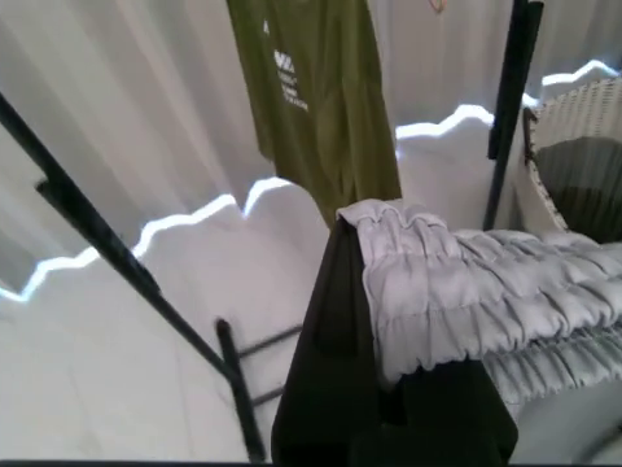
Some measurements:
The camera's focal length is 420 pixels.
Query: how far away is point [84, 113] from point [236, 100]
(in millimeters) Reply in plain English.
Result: Going straight from point [236, 100] to point [84, 113] covers 416 mm.
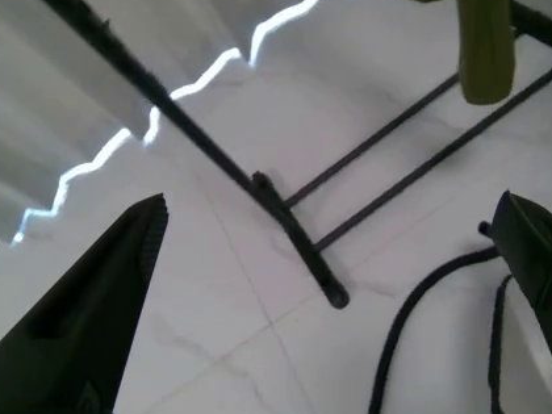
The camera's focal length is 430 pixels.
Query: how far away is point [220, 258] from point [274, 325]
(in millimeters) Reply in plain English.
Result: Going straight from point [274, 325] to point [220, 258] covers 227 mm.
